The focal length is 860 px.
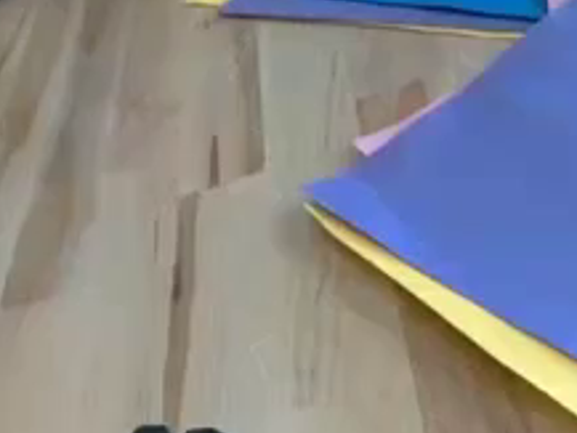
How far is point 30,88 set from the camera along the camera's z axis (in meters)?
0.58

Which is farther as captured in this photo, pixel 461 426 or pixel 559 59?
pixel 559 59

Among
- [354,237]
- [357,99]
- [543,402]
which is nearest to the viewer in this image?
[543,402]

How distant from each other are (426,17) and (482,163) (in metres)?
0.13

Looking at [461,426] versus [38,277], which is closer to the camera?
[461,426]

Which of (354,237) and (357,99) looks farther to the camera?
(357,99)

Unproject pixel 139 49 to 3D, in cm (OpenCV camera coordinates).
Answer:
(-9.7, -10.7, 56.1)

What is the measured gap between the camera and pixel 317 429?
28.0cm

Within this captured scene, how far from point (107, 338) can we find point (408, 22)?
0.752ft

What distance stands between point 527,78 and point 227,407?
0.20 meters

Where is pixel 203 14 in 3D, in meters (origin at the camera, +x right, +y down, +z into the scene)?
(-0.056, -0.127, 0.565)

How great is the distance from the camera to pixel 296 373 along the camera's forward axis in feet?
0.99

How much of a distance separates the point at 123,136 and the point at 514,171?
0.22 m

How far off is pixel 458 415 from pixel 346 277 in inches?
3.11

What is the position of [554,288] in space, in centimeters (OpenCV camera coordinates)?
(8.3, 2.4, 30.0)

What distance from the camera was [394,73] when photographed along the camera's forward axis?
434 mm

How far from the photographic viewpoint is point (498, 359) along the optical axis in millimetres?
282

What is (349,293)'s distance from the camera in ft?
1.07

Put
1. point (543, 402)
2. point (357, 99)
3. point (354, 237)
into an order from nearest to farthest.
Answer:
point (543, 402)
point (354, 237)
point (357, 99)

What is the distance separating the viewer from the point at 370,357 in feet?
0.98

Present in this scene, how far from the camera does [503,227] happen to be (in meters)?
0.33

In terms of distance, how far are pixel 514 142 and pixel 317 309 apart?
105 millimetres

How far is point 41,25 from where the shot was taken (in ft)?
2.18
